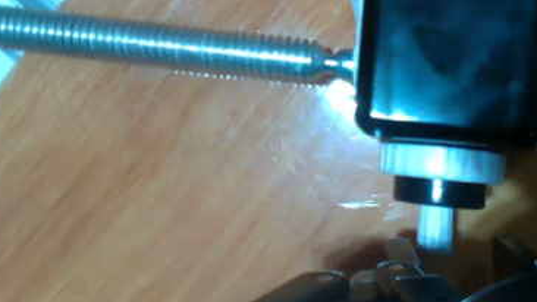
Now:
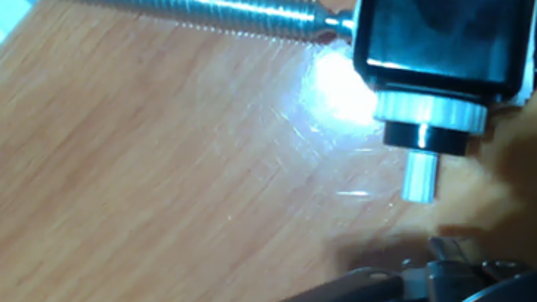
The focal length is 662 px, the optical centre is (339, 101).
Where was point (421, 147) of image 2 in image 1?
[435, 202]
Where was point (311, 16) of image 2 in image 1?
[309, 59]
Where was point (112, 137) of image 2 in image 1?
[106, 196]
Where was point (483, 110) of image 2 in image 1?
[502, 158]
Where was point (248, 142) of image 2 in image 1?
[250, 194]
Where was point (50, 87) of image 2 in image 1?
[38, 147]
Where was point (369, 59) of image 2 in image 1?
[372, 112]
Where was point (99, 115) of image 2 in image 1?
[91, 173]
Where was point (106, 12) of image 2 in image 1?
[93, 64]
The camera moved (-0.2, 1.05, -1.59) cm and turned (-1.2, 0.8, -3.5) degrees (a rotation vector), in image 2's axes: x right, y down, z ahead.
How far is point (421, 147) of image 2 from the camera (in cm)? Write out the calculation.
Same point in image 1: (435, 202)
Lens distortion: small
Without the rotation = (435, 202) rotated by (1.2, -0.8, 3.5) degrees = (419, 193)
Disparity in y = 193 - 147 = 46 px
Pixels from centre = 193 - 101 = 92 px
Depth = (focal length × move down - pixels from centre × move ahead) / disparity = (662 × 1.05 - 92 × (-1.59)) / 46 = (695.1 - (-146.28)) / 46 = 841.38 / 46 = 18.3 cm
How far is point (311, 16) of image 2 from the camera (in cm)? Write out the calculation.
Same point in image 1: (309, 59)
Lens distortion: small
Without the rotation = (309, 59) rotated by (1.2, -0.8, 3.5) degrees = (303, 43)
Disparity in y = 43 - 16 = 27 px
Pixels from centre = 43 - 101 = -58 px
Depth = (focal length × move down - pixels from centre × move ahead) / disparity = (662 × 1.05 - (-58) × (-1.59)) / 27 = (695.1 - 92.22) / 27 = 602.88 / 27 = 22.3 cm
